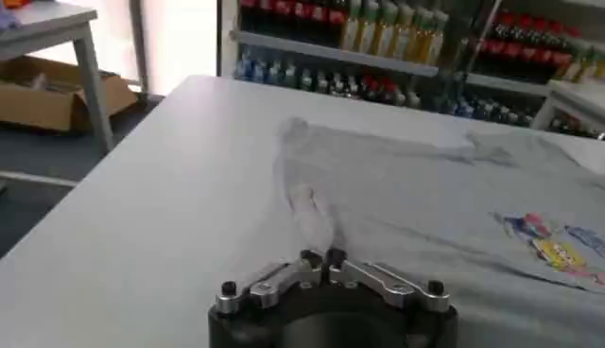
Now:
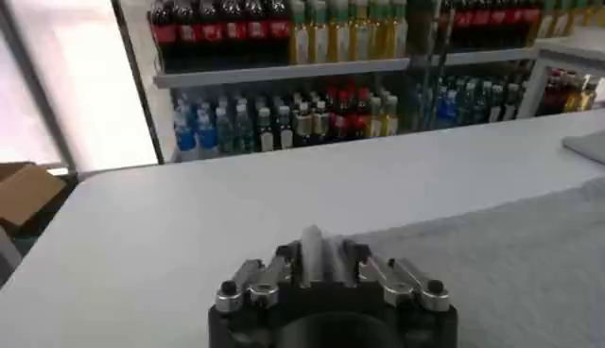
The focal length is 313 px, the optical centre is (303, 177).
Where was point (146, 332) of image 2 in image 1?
[212, 121]
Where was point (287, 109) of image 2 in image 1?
[326, 83]
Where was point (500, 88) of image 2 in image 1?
[516, 117]
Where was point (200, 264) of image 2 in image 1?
[237, 111]
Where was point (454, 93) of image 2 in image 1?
[471, 109]
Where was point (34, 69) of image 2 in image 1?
[141, 3]
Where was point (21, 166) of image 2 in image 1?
[110, 76]
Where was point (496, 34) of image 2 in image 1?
[522, 67]
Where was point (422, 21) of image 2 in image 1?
[457, 39]
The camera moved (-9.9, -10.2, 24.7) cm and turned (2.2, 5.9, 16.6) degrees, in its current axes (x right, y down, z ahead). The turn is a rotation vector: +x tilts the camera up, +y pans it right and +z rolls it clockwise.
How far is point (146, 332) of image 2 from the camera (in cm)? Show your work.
In image 1: (212, 121)
Lens distortion: small
With the camera's turn undone = (212, 121) rotated by (-2.2, -5.9, -16.6) degrees = (166, 165)
Shift in y = 165 − 332 = -167 px
Pixels from centre = 165 − 177 = -12 px
Depth = (focal length × move down − pixels from centre × move ahead) ÷ shift = (313 × (-10.2) − (-12) × 24.7) ÷ (-167) = (-3192.6 − (-296.4)) ÷ (-167) = -2896.2 ÷ (-167) = 17.3 cm
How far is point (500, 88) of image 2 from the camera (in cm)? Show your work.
In image 1: (516, 117)
Lens distortion: small
With the camera's turn undone = (516, 117) rotated by (-2.2, -5.9, -16.6) degrees = (448, 82)
Shift in x = 448 − 500 = -52 px
Pixels from centre = 448 − 303 = 145 px
Depth = (focal length × move right − pixels from centre × move ahead) ÷ shift = (313 × (-9.9) − 145 × 24.7) ÷ (-52) = (-3098.7 − 3581.5) ÷ (-52) = -6680.2 ÷ (-52) = 128.5 cm
